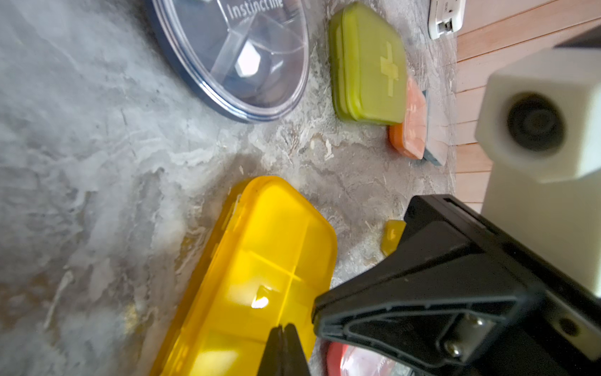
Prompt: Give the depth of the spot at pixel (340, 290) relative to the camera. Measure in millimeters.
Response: 114 mm

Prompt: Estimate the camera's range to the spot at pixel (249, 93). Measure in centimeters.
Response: 9.6 cm

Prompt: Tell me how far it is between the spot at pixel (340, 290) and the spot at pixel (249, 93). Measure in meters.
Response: 0.092 m

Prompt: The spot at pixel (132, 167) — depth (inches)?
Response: 3.0 in

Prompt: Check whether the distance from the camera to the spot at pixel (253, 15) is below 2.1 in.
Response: no

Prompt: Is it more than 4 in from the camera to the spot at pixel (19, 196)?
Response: no

